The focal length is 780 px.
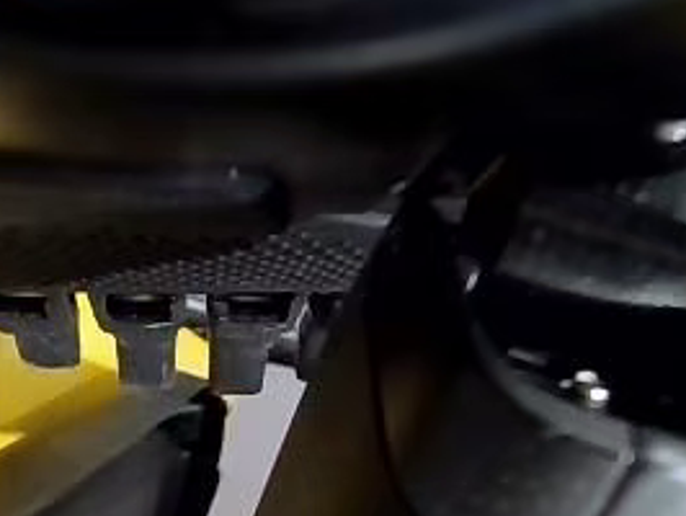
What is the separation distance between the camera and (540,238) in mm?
67

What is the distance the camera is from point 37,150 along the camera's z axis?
61 mm

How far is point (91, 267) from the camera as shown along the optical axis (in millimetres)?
79

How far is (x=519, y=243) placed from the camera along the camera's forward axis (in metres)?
0.067

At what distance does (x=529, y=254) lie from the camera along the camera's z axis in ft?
0.219

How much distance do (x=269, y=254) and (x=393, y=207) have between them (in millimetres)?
19

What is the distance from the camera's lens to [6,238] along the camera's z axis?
0.073m

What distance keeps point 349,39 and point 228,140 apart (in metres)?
0.012

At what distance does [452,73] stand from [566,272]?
0.74 inches

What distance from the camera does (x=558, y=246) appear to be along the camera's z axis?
0.067 metres

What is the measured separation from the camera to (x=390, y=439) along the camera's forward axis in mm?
64

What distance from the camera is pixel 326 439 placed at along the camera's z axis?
0.071 m

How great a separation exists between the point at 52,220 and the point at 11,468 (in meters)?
0.227

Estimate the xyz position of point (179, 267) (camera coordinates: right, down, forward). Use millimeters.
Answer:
(-18, 1, 85)

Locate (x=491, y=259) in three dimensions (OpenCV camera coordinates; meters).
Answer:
(0.012, 0.000, 0.067)

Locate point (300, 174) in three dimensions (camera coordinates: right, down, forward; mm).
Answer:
(-4, -7, 67)

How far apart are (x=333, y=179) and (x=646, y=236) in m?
0.024
